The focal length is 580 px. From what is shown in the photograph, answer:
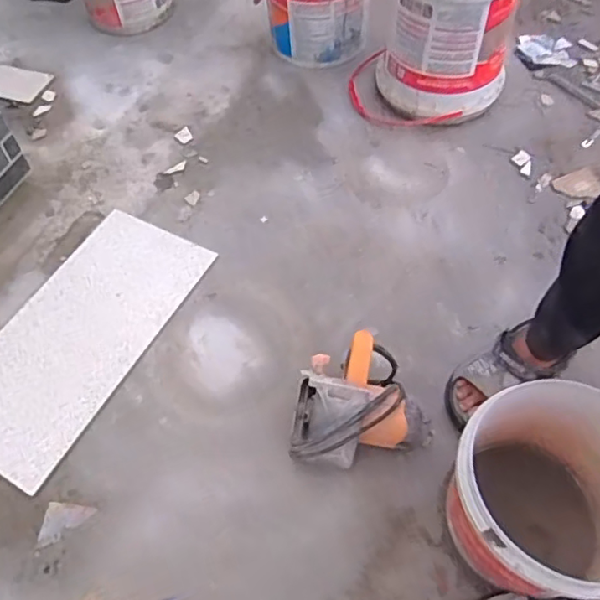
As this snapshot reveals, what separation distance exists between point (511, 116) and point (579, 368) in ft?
2.251

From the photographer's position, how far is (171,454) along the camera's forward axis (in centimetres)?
105.9

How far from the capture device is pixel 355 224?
4.374 feet

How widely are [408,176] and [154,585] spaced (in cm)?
101.0

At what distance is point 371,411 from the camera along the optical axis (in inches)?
38.32

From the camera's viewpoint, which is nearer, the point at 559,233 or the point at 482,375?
the point at 482,375

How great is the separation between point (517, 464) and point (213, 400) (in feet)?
1.791

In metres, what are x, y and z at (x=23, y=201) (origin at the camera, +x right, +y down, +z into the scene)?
(-0.689, -0.246, 1.410)

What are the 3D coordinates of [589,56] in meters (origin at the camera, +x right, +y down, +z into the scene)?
(0.775, -0.655, 1.584)

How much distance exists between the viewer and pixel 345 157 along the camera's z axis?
1434 mm

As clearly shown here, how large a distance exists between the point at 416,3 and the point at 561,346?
2.632ft

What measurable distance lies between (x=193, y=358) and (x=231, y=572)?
401 mm

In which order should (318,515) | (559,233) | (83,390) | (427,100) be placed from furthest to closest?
1. (427,100)
2. (559,233)
3. (83,390)
4. (318,515)

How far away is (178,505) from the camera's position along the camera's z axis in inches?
39.85

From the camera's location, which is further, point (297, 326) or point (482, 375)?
point (297, 326)

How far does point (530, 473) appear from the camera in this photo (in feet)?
3.262

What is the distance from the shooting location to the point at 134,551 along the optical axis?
968mm

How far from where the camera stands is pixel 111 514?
3.291 ft

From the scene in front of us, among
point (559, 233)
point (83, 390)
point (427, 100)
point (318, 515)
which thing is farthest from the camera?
point (427, 100)

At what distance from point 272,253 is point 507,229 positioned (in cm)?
51.7

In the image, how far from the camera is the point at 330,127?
1.483 m

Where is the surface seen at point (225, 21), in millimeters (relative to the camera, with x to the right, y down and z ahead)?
(-235, -872, 1779)

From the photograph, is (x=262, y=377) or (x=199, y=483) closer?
(x=199, y=483)
